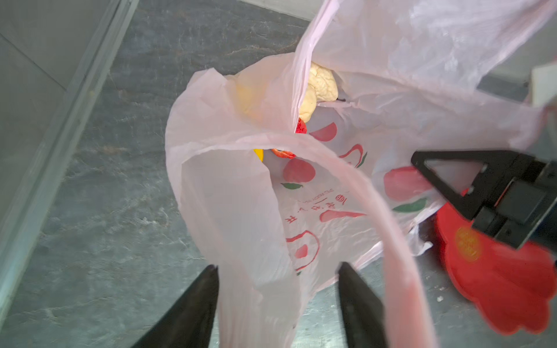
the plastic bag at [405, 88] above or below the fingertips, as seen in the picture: above
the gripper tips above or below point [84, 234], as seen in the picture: below
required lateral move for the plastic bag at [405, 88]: right
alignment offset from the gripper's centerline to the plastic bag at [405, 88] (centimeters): right by 15, then up by 6
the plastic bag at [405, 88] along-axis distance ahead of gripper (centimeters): 17
